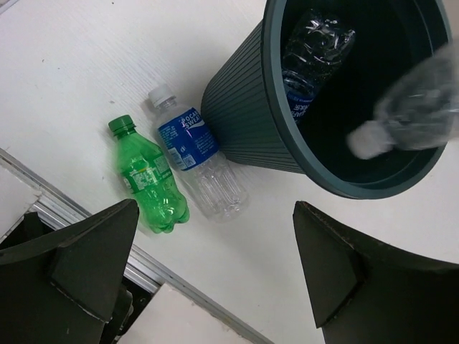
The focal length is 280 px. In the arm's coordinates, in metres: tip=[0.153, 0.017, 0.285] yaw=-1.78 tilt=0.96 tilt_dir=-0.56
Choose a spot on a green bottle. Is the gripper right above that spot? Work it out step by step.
Green bottle: at (142, 166)
Spot straight below the gripper: (142, 187)
Offset right in the picture ≈ 0.000 m
Offset up in the picture ≈ 0.027 m
Picture right, in the arm's axes = (cos(yaw), sin(yaw)) = (cos(-1.78), sin(-1.78)) = (-0.208, -0.978)
Picture up, in the arm's axes = (-sin(yaw), cos(yaw)) = (0.978, -0.208)
Move = offset right · picture right + offset up · picture up = 0.000 · (-0.208, -0.978) + 0.027 · (0.978, -0.208) = (0.026, -0.006) m
Goal = tip + move = (0.153, 0.017) + (0.026, -0.006) = (0.179, 0.011) m
Length of the move = √(0.026² + (-0.006)²) = 0.027 m
Lined up (within 0.02 m)? 0.027 ≥ 0.02, so no
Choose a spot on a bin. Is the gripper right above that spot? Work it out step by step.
Bin: at (244, 107)
Spot straight below the gripper: (142, 187)
Offset right in the picture ≈ 0.081 m
Offset up in the picture ≈ 0.085 m
Picture right, in the arm's axes = (cos(yaw), sin(yaw)) = (cos(-1.78), sin(-1.78)) = (-0.208, -0.978)
Picture up, in the arm's axes = (-sin(yaw), cos(yaw)) = (0.978, -0.208)
Move = offset right · picture right + offset up · picture up = 0.081 · (-0.208, -0.978) + 0.085 · (0.978, -0.208) = (0.066, -0.097) m
Goal = tip + move = (0.153, 0.017) + (0.066, -0.097) = (0.219, -0.080) m
Length of the move = √(0.066² + (-0.097)²) = 0.117 m
Lined up (within 0.02 m)? 0.117 ≥ 0.02, so no
